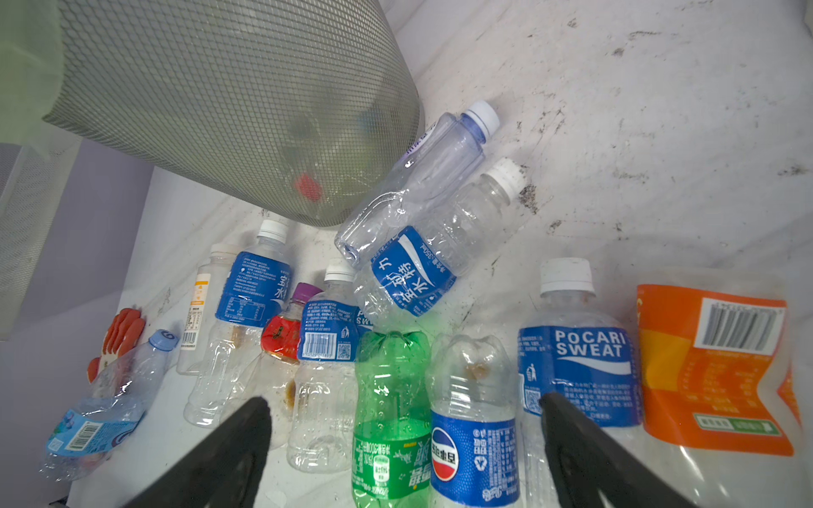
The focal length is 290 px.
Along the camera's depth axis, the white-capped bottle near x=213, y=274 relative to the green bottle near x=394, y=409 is farther.
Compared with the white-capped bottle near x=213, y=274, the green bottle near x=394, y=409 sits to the right in the photo.
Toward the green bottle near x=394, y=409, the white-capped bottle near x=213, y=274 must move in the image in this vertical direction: down.
